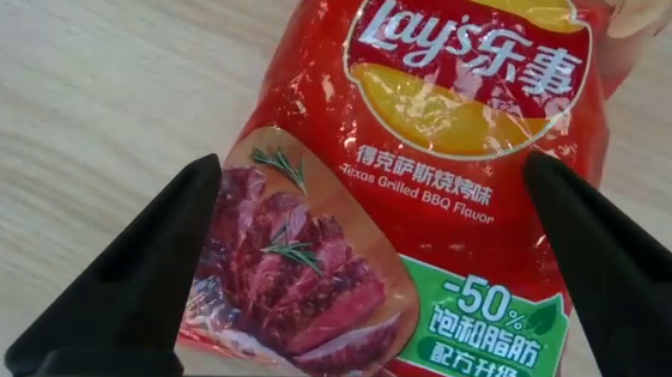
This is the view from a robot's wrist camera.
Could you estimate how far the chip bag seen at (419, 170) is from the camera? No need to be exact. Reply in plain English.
The camera is 13 centimetres from the chip bag seen at (419, 170).
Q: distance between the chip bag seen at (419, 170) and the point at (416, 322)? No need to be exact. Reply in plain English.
They're about 5 centimetres apart.
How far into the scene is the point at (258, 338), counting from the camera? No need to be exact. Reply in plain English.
The depth is 13 centimetres.
